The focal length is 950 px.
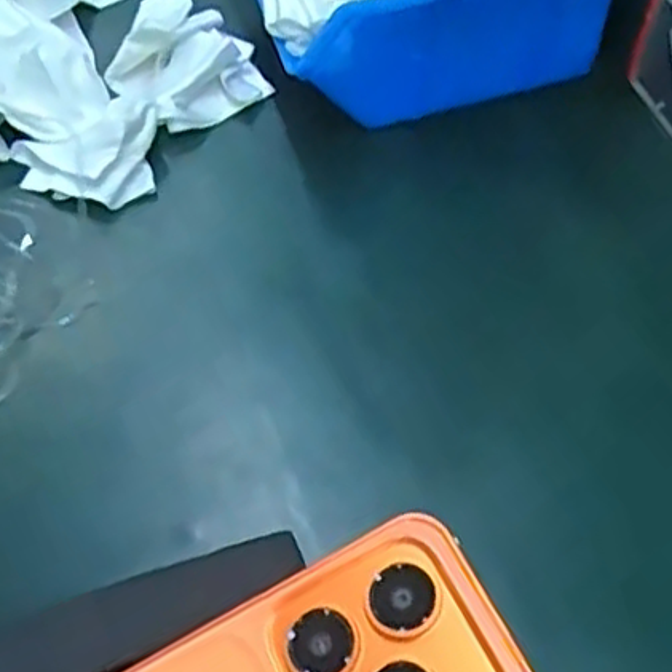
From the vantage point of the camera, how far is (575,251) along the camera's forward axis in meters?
0.326

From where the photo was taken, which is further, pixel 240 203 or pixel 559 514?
pixel 240 203

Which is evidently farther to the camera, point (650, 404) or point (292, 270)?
point (292, 270)

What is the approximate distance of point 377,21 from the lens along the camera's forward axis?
313 mm

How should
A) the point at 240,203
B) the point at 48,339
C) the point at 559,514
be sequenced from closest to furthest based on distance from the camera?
the point at 559,514
the point at 48,339
the point at 240,203

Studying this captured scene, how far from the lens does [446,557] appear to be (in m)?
0.219

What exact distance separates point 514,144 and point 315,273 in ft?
0.298

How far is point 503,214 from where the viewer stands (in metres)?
0.335

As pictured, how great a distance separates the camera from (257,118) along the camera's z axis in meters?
0.370

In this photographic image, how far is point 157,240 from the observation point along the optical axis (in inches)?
13.29

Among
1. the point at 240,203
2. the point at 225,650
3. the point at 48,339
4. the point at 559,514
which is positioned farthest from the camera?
the point at 240,203

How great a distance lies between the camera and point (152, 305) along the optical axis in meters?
0.324

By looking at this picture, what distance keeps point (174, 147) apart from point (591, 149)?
0.513 ft

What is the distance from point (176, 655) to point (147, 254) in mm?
155

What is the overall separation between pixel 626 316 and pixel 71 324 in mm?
184

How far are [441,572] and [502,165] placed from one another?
0.582 ft

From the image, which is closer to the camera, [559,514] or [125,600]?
[125,600]

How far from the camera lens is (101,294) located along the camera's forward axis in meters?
0.323

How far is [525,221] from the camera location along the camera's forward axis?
13.12 inches

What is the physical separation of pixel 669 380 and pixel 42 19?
28.1 cm

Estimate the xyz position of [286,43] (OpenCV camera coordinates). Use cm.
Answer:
(-1.7, -10.2, 32.7)

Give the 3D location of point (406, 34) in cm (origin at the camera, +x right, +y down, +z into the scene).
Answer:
(2.4, -10.4, 32.4)

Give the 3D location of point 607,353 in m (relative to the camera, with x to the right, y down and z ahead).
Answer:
(0.086, 0.005, 0.304)
